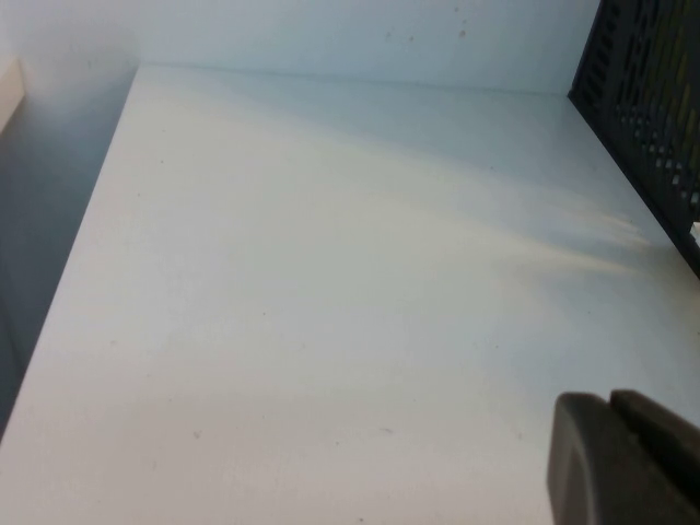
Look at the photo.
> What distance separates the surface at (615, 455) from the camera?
~8.8 cm.
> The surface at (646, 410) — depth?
~10.2 cm.
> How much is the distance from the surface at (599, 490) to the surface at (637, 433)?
~1.7 cm.
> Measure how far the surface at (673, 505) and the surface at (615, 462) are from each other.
~1.0 cm.
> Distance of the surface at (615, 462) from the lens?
~8.6 cm.
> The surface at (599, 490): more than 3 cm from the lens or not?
Yep.
